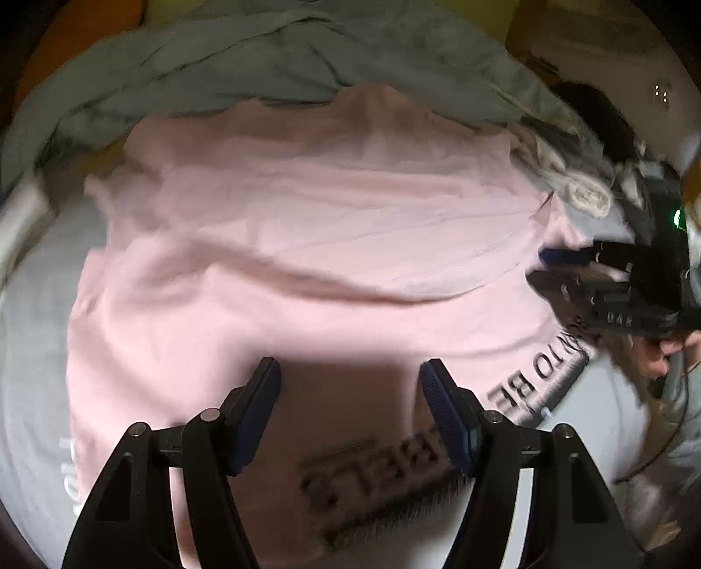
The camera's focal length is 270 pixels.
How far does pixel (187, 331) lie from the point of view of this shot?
The camera is separated from pixel (187, 331) by 12 cm.
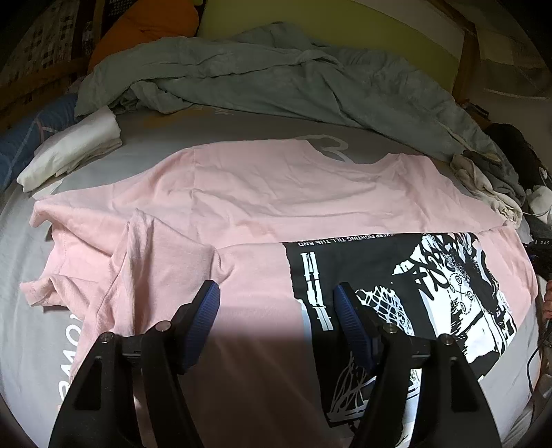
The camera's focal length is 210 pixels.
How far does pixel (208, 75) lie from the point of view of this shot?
The camera is separated from pixel (208, 75) by 40 cm.
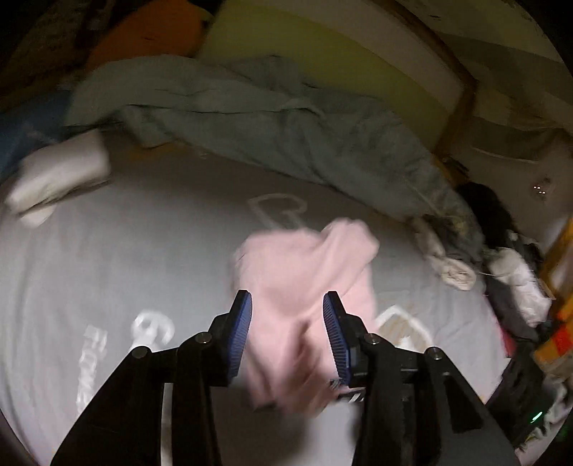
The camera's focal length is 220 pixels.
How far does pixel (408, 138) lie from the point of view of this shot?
The camera is separated from pixel (408, 138) by 73 cm.
